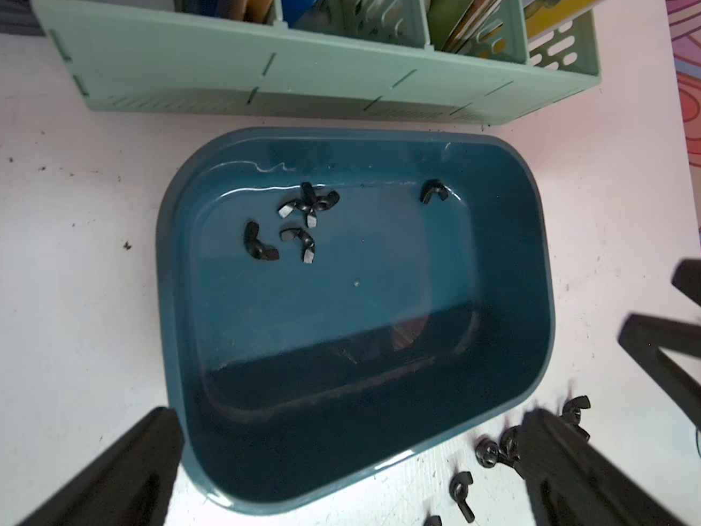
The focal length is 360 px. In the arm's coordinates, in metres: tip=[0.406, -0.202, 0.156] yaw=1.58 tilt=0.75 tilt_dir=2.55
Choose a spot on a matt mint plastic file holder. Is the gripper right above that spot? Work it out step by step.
Matt mint plastic file holder: pixel (279, 77)
Where the gripper would land: (244, 343)
Offset right in the picture ≈ 0.002 m
Offset up in the picture ≈ 0.132 m
Picture right, in the arm's axes = (cos(yaw), sin(yaw)) = (cos(1.58), sin(1.58)) = (-0.009, 1.000)
Picture up, in the arm's axes = (-sin(yaw), cos(yaw)) = (-1.000, -0.009)
Move = offset right × picture right + offset up × picture up = 0.002 × (-0.009, 1.000) + 0.132 × (-1.000, -0.009) = (-0.132, 0.001) m
New position = tip + move = (0.406, -0.202) + (-0.132, 0.001) = (0.274, -0.201) m
Length of the move = √((-0.132)² + 0.001²) = 0.132 m
Lined up (within 0.02 m)? 0.132 ≥ 0.02, so no
